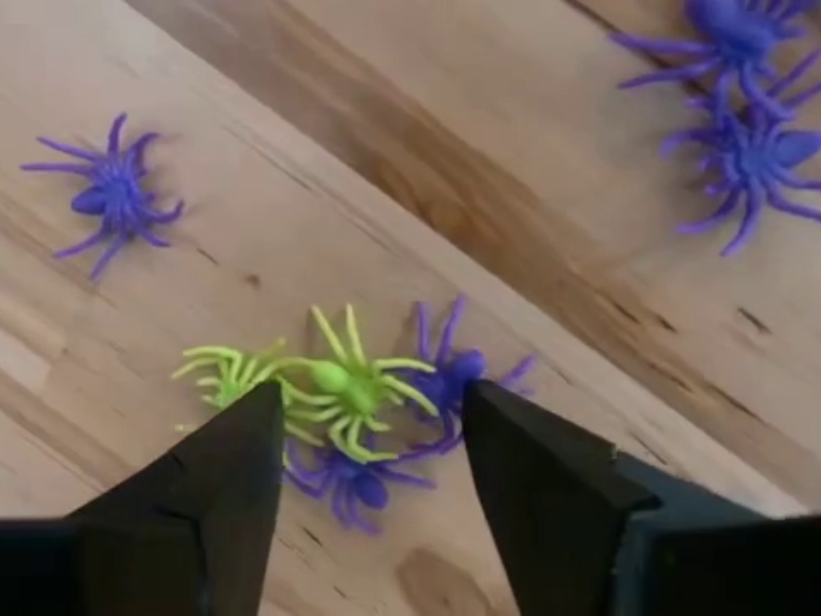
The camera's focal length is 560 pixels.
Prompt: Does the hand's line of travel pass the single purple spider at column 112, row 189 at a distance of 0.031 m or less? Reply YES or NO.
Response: NO

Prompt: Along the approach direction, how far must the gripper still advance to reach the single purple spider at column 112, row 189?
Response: Depth-wise, along the approach, the single purple spider at column 112, row 189 lies in front of the fingers by 22 mm.

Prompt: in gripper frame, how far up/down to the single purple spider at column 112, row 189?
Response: The gripper's vertical error to the single purple spider at column 112, row 189, expressed in its own frame, is 38 mm up.

